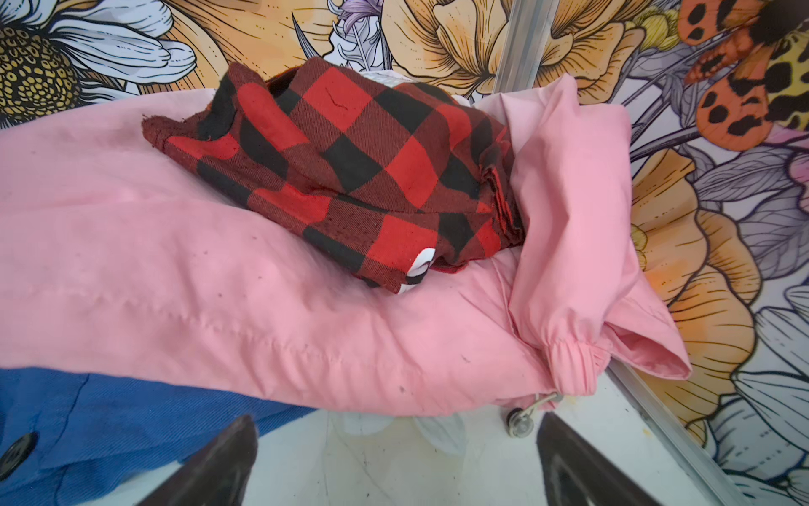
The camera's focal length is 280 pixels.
The pink garment at (x=156, y=283) reaches the blue garment at (x=113, y=427) after moving, by the camera's directions, 5.6 centimeters to the left, 7.5 centimeters down and 3.8 centimeters forward.
The red-and-black plaid cloth at (x=375, y=167), as compared with the pink garment at (x=156, y=283), is found further to the right in the image.
For the red-and-black plaid cloth at (x=375, y=167) versus the pink garment at (x=156, y=283) in the camera frame, the vertical direction is up.
the depth move for the red-and-black plaid cloth at (x=375, y=167) to reach the pink garment at (x=156, y=283), relative to the camera, is closer
